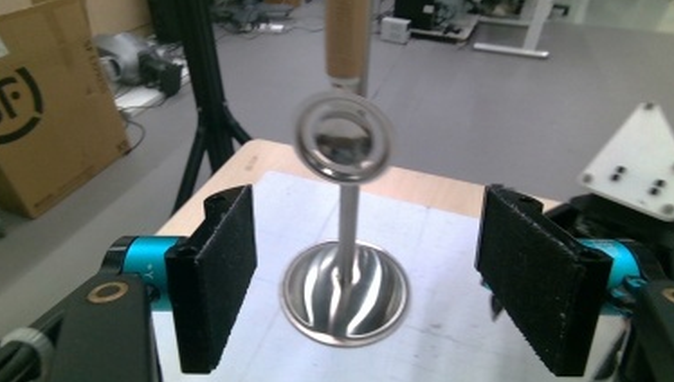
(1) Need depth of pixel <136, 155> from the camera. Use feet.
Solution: Along the camera's viewing axis, pixel <136, 155> is 5.6 feet out.
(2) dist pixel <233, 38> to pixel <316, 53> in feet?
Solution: The distance from pixel <233, 38> to pixel <316, 53> is 2.2 feet.
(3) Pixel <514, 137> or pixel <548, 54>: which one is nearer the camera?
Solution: Comparing pixel <514, 137> with pixel <548, 54>, the nearer to the camera is pixel <514, 137>.
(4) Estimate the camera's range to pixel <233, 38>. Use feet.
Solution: In this image, the depth of pixel <233, 38> is roughly 9.4 feet.
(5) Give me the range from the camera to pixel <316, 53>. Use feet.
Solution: Pixel <316, 53> is at a depth of 8.7 feet.
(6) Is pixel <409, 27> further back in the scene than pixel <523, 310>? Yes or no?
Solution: Yes
